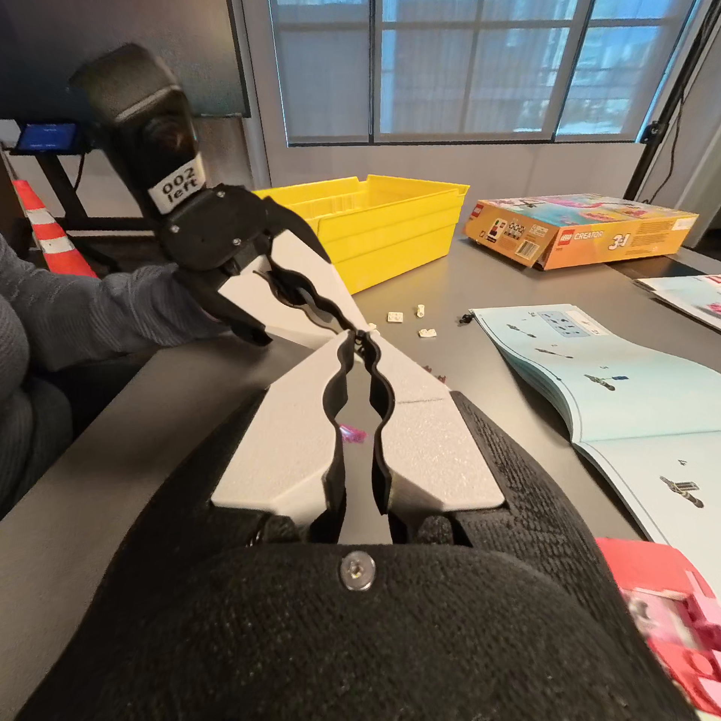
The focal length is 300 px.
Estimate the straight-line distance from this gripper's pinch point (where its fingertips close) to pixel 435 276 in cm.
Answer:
32.2

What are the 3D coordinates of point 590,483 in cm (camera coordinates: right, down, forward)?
(13.9, 7.4, 18.3)

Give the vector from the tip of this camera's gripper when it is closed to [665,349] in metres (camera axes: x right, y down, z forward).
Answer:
(0.291, 0.003, 0.135)

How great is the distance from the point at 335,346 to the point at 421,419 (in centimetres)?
4.8

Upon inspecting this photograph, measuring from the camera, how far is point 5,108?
47.71 inches

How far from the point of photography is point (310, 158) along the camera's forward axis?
8.529 feet

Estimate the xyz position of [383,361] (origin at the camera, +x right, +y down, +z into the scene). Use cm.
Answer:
(0.8, 0.0, 10.9)

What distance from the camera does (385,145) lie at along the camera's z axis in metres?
2.57

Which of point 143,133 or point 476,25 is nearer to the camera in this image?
point 143,133

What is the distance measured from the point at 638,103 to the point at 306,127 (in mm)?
2710

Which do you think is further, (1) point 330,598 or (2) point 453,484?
(2) point 453,484

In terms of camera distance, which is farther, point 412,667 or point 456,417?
point 456,417

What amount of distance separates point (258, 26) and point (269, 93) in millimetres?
355

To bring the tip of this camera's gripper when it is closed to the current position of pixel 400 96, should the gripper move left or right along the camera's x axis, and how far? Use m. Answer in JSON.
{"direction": "right", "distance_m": 0.324}

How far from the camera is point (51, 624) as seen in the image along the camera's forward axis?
0.439ft

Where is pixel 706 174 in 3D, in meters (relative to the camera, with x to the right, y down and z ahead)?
(2.803, -1.504, 2.450)

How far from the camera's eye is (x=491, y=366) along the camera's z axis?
27.3 cm

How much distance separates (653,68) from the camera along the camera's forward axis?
92.05 inches

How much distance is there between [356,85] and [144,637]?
3212 mm

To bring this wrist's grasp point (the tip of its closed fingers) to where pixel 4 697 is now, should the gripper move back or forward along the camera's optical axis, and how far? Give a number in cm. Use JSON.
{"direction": "back", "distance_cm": 3.7}

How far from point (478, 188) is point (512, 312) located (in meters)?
2.96

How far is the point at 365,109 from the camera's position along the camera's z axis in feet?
8.09

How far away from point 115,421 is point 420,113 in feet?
10.30

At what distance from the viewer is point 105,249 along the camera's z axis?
271.7 centimetres

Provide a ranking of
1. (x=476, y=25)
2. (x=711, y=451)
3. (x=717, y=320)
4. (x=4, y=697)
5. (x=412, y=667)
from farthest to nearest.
(x=476, y=25), (x=717, y=320), (x=711, y=451), (x=4, y=697), (x=412, y=667)

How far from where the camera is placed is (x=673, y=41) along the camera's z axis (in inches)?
88.61

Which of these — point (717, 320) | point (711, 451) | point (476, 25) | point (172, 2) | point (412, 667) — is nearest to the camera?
point (412, 667)
